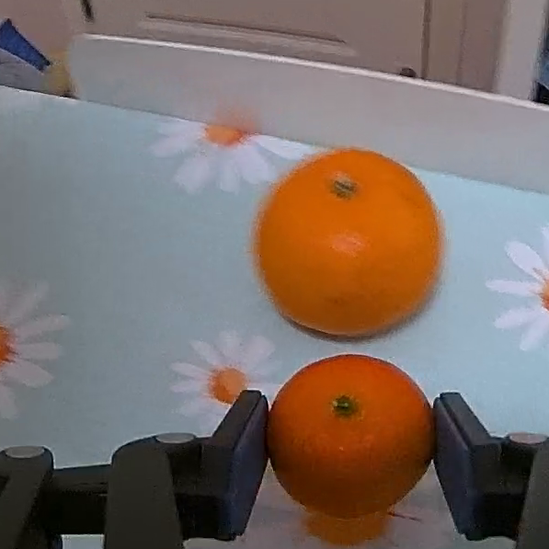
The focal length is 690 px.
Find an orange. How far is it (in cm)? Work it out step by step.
Location: (348, 234)
Endpoints: (314, 157), (383, 330)
Size in pixels = √((383 - 314)² + (330 - 157)²) = 186 px
Physical size ≈ 5.6 cm
Distance from the camera = focal length · physical size / size in pixels = 690 · 5.6 / 186 = 20.8 cm
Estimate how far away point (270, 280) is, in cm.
20.6
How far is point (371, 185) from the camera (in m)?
0.198
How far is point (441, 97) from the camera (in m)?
0.236
